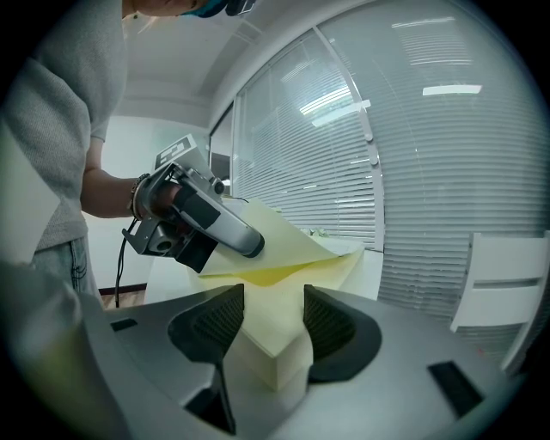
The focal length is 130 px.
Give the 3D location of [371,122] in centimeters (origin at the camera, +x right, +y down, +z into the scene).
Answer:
(39.2, -38.8, 37.9)

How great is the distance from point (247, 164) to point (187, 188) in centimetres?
101.0

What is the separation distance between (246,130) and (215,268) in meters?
1.27

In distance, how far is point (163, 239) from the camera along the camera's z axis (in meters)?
0.11

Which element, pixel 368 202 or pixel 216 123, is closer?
pixel 368 202

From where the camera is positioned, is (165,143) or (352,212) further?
(165,143)

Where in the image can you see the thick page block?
[276,362]

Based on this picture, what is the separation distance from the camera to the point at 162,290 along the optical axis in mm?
226

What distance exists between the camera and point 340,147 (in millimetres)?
501

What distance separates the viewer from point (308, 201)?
64.1cm

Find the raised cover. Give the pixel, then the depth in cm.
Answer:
[283,241], 11.5 cm

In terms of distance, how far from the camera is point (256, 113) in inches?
37.12

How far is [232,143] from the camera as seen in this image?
1.15 metres

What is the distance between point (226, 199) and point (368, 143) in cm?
73.7

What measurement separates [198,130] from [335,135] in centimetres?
219.7

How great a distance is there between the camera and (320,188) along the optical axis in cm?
59.0

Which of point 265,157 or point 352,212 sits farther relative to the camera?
point 265,157

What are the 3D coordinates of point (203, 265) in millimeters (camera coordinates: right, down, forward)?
(-90, 60, 144)

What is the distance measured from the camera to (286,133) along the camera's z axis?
72.6 centimetres
